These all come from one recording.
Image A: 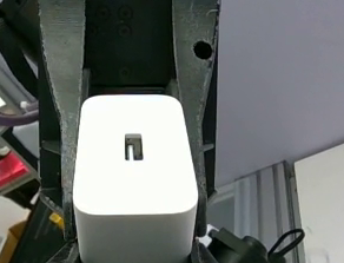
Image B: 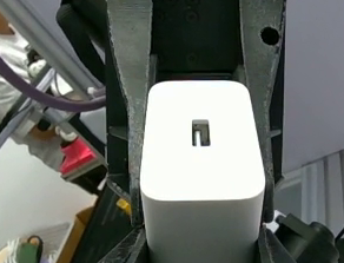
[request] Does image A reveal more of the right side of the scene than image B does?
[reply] yes
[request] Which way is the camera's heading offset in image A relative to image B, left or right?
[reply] right
